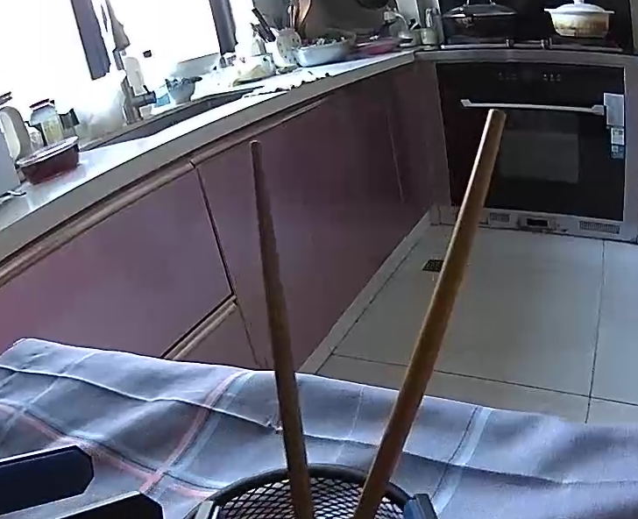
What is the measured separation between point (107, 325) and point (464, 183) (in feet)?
5.807

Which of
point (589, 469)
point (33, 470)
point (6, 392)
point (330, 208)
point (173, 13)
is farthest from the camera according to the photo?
point (173, 13)

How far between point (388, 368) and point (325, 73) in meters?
0.933

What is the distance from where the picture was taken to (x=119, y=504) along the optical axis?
12.4 cm

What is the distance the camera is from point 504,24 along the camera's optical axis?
2.006 m

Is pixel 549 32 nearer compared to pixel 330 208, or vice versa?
pixel 330 208

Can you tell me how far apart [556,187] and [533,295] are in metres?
0.583

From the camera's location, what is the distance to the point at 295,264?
141.7 cm

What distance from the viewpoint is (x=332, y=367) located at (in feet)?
5.122

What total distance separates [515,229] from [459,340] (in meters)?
0.870

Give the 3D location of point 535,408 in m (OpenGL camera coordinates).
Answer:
(0.561, -0.364, -1.270)

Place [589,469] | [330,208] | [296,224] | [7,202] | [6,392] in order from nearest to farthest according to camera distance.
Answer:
[589,469] → [6,392] → [7,202] → [296,224] → [330,208]

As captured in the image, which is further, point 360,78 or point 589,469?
point 360,78

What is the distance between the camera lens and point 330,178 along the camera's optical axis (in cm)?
157.9

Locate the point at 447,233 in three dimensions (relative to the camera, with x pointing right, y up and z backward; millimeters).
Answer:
(555, 124, -2309)

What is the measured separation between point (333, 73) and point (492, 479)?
151.2cm

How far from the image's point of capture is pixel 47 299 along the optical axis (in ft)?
2.480

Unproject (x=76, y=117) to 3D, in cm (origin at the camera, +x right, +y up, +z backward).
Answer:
(-67.8, 43.6, -140.4)

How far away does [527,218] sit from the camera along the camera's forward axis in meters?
2.200

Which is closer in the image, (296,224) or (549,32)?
(296,224)

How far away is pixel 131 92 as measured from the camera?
148.7 centimetres

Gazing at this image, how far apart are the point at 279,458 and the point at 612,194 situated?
6.859ft

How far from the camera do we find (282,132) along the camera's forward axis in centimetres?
133.3
